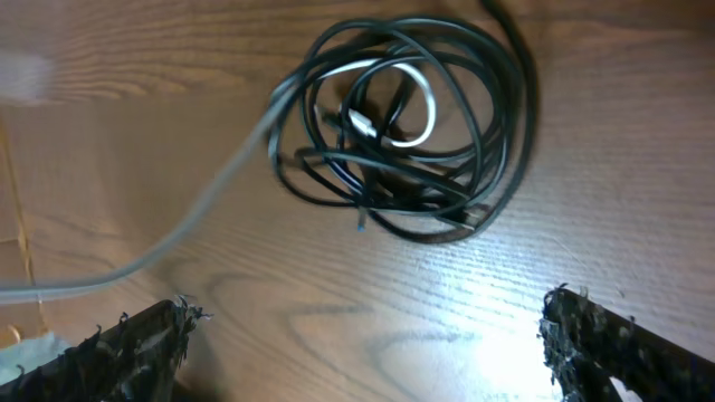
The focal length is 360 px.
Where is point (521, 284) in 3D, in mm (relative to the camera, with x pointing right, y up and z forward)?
(101, -52, 219)

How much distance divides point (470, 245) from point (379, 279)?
0.254ft

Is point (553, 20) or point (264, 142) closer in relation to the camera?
point (553, 20)

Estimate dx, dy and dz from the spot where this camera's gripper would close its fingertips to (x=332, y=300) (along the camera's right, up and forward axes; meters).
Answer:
(-0.018, -0.051, 0.210)

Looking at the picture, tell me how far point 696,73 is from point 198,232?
408mm

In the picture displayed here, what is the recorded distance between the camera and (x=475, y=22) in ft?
0.677

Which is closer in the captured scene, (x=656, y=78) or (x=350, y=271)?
(x=656, y=78)

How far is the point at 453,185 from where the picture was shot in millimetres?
228

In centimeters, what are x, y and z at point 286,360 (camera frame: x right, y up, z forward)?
(-6.6, -15.7, 35.2)

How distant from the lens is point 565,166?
195 mm

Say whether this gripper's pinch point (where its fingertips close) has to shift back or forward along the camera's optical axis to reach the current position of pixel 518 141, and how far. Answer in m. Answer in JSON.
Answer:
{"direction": "forward", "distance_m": 0.111}

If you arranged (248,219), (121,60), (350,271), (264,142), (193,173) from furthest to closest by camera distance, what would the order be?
(121,60), (193,173), (248,219), (264,142), (350,271)

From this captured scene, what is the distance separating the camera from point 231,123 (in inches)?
13.09

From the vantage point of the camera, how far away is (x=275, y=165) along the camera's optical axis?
312mm

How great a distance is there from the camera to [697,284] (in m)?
0.174

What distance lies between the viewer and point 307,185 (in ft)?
0.972

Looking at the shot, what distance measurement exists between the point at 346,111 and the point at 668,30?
0.572 ft

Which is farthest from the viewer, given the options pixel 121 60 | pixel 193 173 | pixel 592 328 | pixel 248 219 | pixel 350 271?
pixel 121 60

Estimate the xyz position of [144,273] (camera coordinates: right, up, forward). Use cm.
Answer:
(-27.8, -9.8, 47.7)

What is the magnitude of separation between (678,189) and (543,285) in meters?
0.082

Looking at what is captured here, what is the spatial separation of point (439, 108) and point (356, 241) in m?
0.116

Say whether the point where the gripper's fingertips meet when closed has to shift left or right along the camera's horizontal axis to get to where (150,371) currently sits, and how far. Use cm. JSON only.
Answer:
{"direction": "left", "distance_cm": 4.7}

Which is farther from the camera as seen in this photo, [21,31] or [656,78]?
[21,31]

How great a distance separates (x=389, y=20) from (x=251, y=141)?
15.8cm

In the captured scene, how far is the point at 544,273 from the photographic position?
0.211 meters

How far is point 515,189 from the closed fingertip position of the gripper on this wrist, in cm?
15.5

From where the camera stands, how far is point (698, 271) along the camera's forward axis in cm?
17.3
